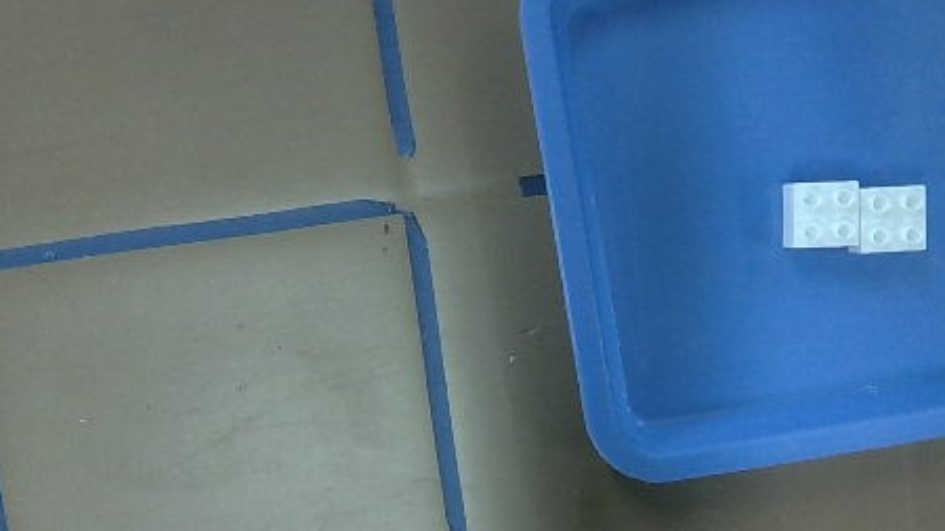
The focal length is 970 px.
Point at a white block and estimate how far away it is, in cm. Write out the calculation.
Location: (820, 208)
Edge pixels: (784, 215), (857, 215)
Apparent span = 857 − 784 = 73 px
Physical span ≈ 3.5 cm
Distance = focal length × physical span / apparent span = 970 × 3.5 / 73 = 46.5 cm
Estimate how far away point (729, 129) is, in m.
0.493
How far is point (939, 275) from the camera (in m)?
0.500
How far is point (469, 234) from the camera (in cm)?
49.9
